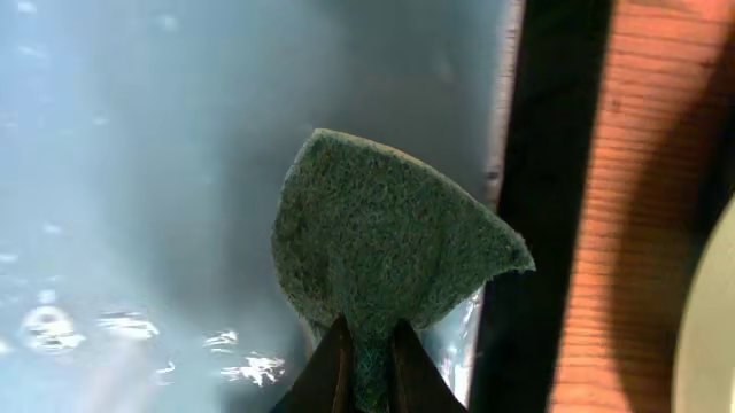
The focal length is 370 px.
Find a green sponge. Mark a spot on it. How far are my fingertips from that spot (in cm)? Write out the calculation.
Where the fingertips would meet: at (366, 339), depth ≈ 9.5 cm
Green sponge: at (385, 246), depth ≈ 8.4 cm
Ahead = object depth − fingertip depth = 8.4 − 9.5 = -1.1 cm
Right of the fingertips ≈ 0.4 cm
Down from the fingertips ≈ -2.5 cm
Total distance = √(ahead² + right² + down²) = √((-1.1)² + 0.4² + (-2.5)²) = 2.8 cm
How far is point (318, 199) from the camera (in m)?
0.087
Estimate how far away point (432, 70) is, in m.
0.116
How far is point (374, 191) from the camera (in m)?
0.084
